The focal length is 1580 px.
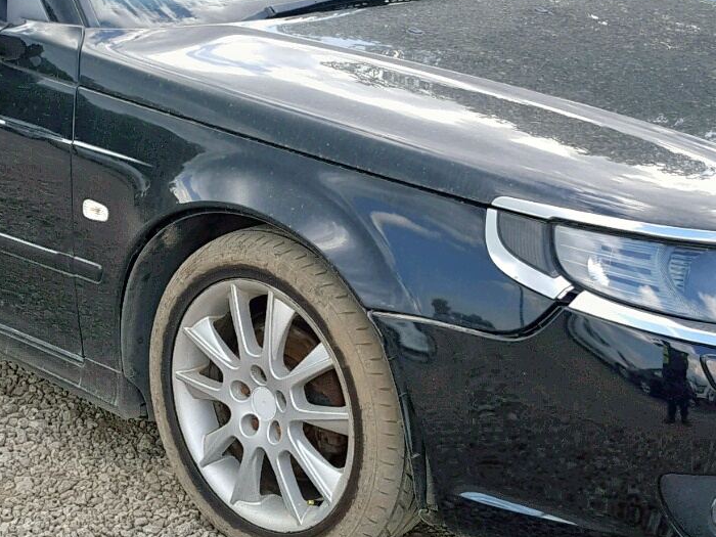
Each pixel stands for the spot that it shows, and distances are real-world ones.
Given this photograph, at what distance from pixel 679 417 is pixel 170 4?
5.00 ft

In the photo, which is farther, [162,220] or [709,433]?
[162,220]

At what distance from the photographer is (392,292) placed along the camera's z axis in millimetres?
2886

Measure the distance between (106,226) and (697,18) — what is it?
148cm

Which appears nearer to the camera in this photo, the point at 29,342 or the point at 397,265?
the point at 397,265

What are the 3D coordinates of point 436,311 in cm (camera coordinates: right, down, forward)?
(14, 8, 284)

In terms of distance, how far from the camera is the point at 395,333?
9.50ft

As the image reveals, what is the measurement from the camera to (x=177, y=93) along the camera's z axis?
322 cm

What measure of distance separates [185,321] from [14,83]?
697mm

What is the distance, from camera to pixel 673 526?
2788 millimetres

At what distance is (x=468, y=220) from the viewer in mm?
2822

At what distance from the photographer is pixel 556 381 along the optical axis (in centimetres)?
276

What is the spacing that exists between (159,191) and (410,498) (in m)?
0.81

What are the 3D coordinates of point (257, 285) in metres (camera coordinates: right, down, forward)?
(-0.20, 0.03, 3.13)

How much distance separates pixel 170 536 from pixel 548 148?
1255mm

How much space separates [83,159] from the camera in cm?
338

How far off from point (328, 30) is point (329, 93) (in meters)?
0.40

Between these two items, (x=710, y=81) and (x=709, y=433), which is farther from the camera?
(x=710, y=81)

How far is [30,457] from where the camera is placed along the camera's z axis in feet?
12.7

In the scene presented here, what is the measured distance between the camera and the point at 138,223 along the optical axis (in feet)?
10.8

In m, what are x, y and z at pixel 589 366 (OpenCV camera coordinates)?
(0.40, 0.17, 2.72)
